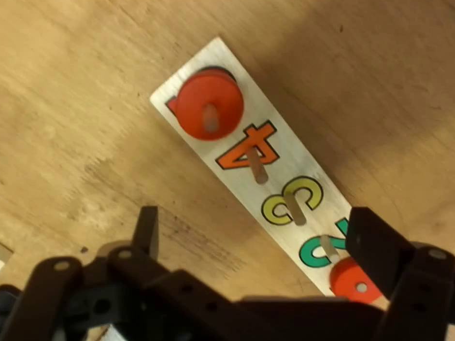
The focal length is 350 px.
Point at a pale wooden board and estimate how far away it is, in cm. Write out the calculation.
Position in the image: (296, 163)
Opposite edges: (182, 66), (330, 235)
Span in pixels = sqrt((330 - 182)^2 + (235 - 66)^2) = 225 px
Actual span ≈ 15.4 cm
Depth = focal length * actual span / span in pixels = 350 * 15.4 / 225 = 24.0 cm
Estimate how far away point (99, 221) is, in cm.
25.7
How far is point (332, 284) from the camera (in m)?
0.248
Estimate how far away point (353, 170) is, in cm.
23.1
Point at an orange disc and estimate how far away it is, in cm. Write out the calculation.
Position in the image: (210, 87)
Opposite edges: (180, 124), (238, 86)
Span in pixels = sqrt((238 - 180)^2 + (124 - 86)^2) = 69 px
Actual span ≈ 3.9 cm
Depth = focal length * actual span / span in pixels = 350 * 3.9 / 69 = 19.8 cm
